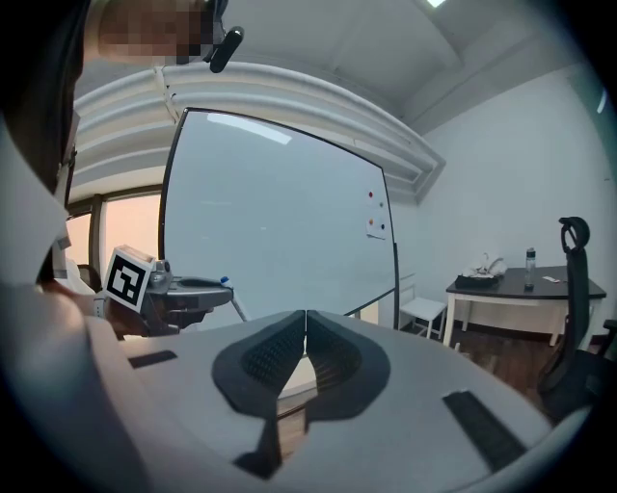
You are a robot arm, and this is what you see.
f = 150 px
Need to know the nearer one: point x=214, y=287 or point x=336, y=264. It looks like point x=214, y=287 is nearer.
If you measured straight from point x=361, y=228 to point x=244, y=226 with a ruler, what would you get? Somewhere around 572 mm.
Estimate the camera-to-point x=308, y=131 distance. Somewhere near 894 mm.
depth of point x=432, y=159 The camera is 1305 mm from point x=432, y=159.
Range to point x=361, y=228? Looks like 746 mm.
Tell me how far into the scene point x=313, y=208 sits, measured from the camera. Depth: 592 mm.
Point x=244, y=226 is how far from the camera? 438 mm or so.
